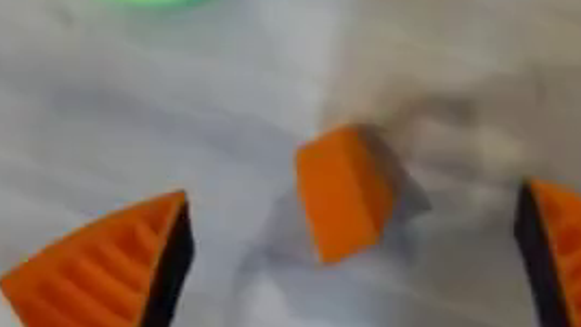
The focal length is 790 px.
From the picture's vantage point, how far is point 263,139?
340 mm

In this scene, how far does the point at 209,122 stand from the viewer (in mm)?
343

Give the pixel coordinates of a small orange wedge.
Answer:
(341, 189)

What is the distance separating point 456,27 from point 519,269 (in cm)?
10.4

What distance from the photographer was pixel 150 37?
345mm

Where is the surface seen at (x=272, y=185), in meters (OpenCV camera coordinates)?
(-0.008, 0.009, 0.341)

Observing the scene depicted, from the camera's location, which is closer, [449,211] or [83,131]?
[449,211]

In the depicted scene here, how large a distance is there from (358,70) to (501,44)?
5.9 centimetres

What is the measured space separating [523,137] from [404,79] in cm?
5.4

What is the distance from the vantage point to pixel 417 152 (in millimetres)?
328

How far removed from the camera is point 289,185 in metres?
0.339

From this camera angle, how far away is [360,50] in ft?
1.080

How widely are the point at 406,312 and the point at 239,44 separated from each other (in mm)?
135

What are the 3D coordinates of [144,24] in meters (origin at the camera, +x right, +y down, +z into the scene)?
(-0.062, -0.060, 0.345)

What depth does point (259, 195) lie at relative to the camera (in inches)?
13.47

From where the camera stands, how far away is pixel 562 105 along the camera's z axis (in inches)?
12.42

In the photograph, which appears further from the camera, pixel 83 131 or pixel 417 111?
pixel 83 131
